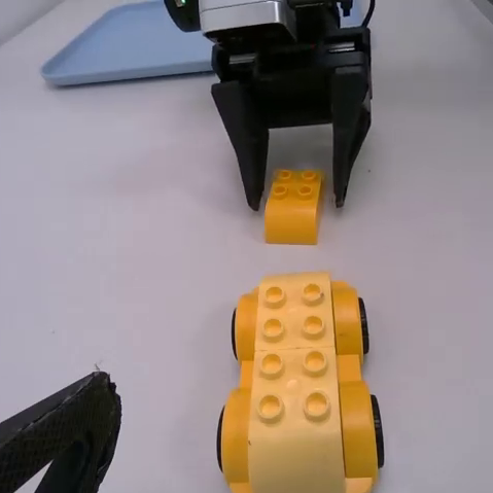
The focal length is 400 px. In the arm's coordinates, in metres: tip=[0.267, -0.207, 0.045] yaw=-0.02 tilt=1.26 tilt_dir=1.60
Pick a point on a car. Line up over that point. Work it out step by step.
Car: at (294, 383)
Where the gripper would land: (330, 463)
Gap right in the image ≈ -0.012 m
Gap up in the image ≈ 0.027 m
Image right, in the arm's axes = (cos(yaw), sin(yaw)) = (cos(-0.02), sin(-0.02)) = (1.000, -0.020)
Image up, in the arm's axes = (-sin(yaw), cos(yaw)) = (0.020, 1.000)
Move = gap right × image right + gap up × image up = -0.012 × (1.000, -0.020) + 0.027 × (0.020, 1.000) = (-0.011, 0.027) m
Target = tip + move = (0.267, -0.207) + (-0.011, 0.027) = (0.256, -0.180) m
Distance to move = √((-0.011)² + 0.027²) = 0.029 m
Lined up before moving (within 0.02 m)? 0.029 ≥ 0.02, so no
